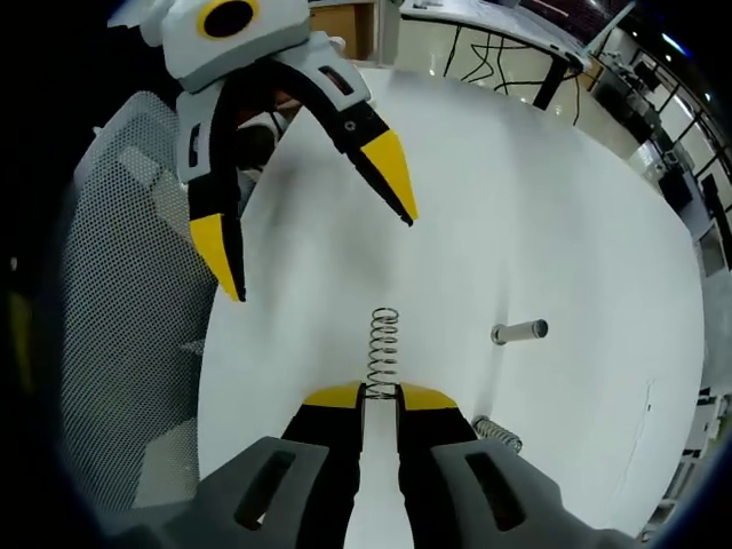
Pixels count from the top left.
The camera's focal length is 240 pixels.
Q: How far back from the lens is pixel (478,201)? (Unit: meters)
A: 0.213 meters
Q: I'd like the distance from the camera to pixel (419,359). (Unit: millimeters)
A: 174 millimeters
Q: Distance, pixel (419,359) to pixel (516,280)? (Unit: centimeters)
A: 11.2 centimeters
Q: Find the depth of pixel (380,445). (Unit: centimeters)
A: 15.5 centimeters
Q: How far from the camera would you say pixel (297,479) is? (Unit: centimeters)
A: 4.1 centimeters
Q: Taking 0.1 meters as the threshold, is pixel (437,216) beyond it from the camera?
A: Yes
